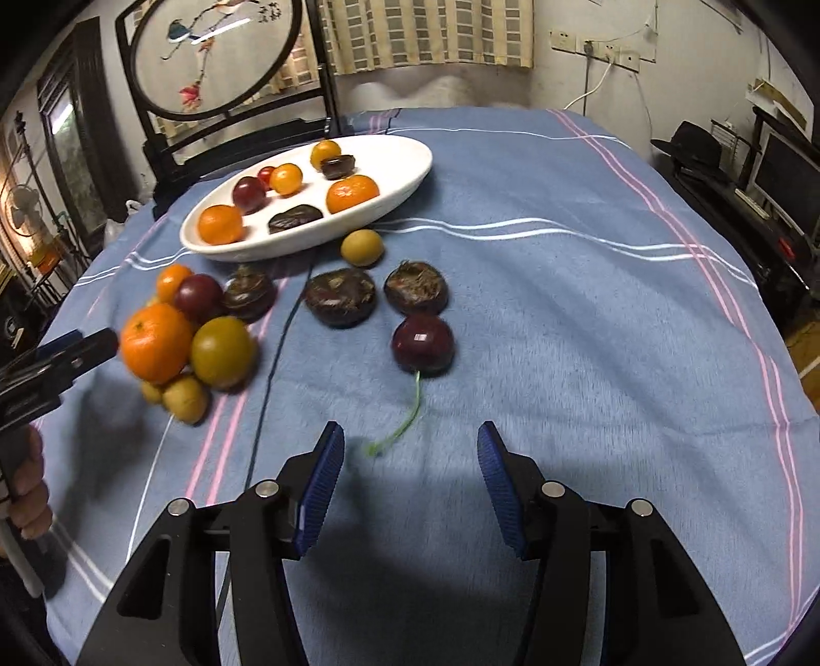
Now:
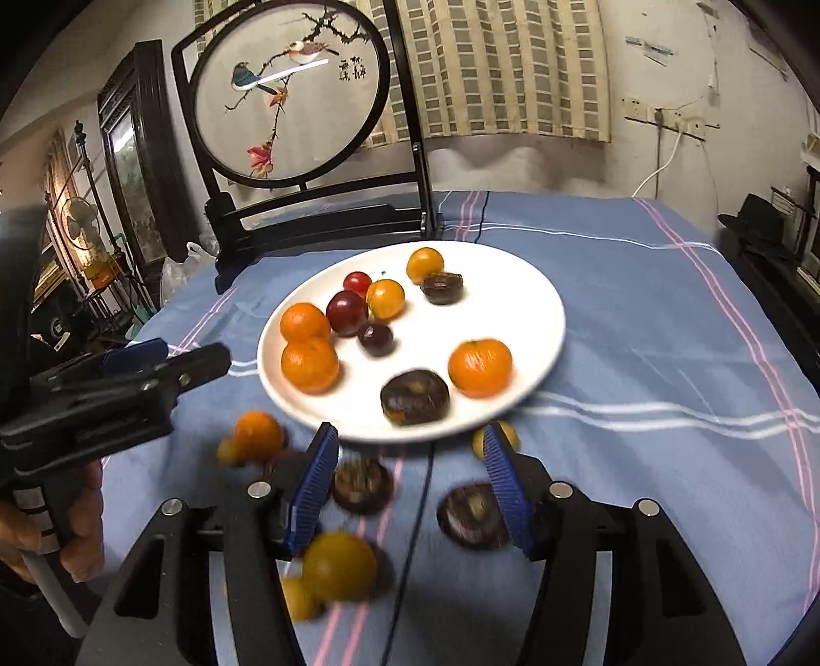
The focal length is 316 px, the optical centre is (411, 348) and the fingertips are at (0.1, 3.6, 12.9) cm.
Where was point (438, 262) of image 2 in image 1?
[336, 150]
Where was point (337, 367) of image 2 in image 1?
[242, 225]
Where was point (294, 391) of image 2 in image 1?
[208, 246]
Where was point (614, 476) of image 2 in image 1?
[474, 264]
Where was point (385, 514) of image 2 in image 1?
[267, 315]
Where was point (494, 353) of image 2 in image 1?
[361, 183]
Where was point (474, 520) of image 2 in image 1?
[331, 289]
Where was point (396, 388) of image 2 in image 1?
[279, 216]
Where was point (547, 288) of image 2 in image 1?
[423, 150]
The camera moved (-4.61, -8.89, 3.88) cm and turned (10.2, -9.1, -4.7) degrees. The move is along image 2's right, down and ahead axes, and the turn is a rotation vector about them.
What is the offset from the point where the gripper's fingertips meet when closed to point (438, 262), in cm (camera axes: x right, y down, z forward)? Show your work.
Match in image 1: (336, 150)
Lens distortion: too large to triangulate
Depth ≈ 31.2 cm
Right of the camera ≈ 2.7 cm
Down from the camera ≈ -8.8 cm
Offset = (right, down, depth) - fingertips = (2.7, -8.8, 31.2) - (0.1, 3.6, 12.9) = (2.6, -12.4, 18.3) cm
Would closing now pinch that exact spot? no
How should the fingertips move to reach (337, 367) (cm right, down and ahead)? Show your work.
Match in image 1: (242, 225)
Lens distortion: too large to triangulate
Depth ≈ 22.9 cm
Right of the camera = (x - centre x) × depth / focal length = (337 - 411) × 22.9 / 316 = -5.4 cm
Down from the camera = (y - centre y) × depth / focal length = (367 - 348) × 22.9 / 316 = 1.4 cm
Offset = (right, down, depth) - fingertips = (-5.4, 1.4, 22.9) - (0.1, 3.6, 12.9) = (-5.5, -2.2, 10.0) cm
Would closing now pinch that exact spot? no
